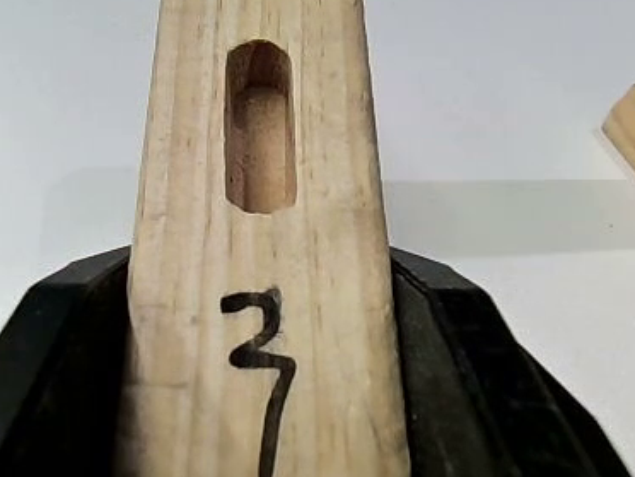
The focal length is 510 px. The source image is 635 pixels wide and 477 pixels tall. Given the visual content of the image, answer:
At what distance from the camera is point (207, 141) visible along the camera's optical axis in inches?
3.44

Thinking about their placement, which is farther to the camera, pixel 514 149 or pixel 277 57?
pixel 514 149

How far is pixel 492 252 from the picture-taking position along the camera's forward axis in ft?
0.647

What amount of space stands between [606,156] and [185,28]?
8.46 inches

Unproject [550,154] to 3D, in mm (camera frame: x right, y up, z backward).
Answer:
(103, 38, -240)

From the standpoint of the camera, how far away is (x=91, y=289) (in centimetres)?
6.9

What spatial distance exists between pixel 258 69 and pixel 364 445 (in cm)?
7.0

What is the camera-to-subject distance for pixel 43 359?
0.058 meters

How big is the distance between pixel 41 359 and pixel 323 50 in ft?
0.231

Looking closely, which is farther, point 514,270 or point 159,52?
point 514,270

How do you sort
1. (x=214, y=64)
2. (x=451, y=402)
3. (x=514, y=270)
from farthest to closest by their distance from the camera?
1. (x=514, y=270)
2. (x=214, y=64)
3. (x=451, y=402)

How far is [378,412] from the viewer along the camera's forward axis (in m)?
0.073

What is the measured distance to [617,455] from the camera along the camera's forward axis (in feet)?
0.195

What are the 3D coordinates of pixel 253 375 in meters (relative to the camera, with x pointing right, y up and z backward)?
(-0.009, -0.019, -0.073)

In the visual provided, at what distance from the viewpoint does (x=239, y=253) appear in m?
0.079

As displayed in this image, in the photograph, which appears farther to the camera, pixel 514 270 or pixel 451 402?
pixel 514 270

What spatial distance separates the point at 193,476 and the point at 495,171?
0.194 m

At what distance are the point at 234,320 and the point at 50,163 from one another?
0.155m

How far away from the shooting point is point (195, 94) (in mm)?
91

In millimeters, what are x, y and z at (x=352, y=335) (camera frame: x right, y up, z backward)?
(5, -14, -77)

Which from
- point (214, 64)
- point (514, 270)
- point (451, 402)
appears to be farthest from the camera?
point (514, 270)

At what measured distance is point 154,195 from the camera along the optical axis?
8.3cm

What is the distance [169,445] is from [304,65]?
0.067 meters
